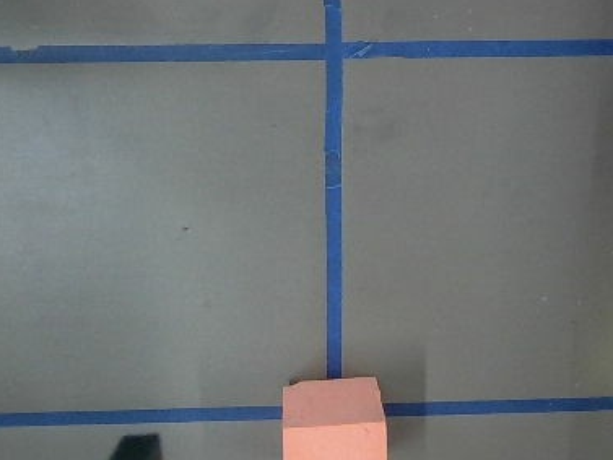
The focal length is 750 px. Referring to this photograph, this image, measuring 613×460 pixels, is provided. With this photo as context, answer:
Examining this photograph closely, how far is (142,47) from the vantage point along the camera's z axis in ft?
1.449

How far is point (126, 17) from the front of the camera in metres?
0.437

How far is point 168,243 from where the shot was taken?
1.567 feet

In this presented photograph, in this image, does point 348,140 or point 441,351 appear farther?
point 441,351

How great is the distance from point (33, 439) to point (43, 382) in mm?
43

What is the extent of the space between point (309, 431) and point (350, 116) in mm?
188

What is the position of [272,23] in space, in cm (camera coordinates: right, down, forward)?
(-2.0, -12.2, 43.7)

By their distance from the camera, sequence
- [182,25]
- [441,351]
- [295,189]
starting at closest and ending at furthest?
[182,25] → [295,189] → [441,351]

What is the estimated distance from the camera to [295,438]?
0.450 m

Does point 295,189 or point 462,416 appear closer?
point 295,189

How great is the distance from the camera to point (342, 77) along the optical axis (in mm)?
446

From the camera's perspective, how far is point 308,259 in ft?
1.578

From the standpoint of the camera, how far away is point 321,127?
0.456 meters

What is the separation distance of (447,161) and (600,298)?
0.455ft

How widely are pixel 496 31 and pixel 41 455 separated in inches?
15.92

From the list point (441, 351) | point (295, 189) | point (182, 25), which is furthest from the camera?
point (441, 351)

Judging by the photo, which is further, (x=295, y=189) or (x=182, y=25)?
(x=295, y=189)

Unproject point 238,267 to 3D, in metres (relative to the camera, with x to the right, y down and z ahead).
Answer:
(-0.043, 0.023, 0.482)

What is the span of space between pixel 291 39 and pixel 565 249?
0.219 metres

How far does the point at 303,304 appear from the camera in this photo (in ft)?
1.608

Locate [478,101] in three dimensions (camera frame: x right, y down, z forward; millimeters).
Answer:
(105, -78, 450)

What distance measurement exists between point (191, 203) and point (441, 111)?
16.5 cm

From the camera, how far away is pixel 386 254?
0.480 metres
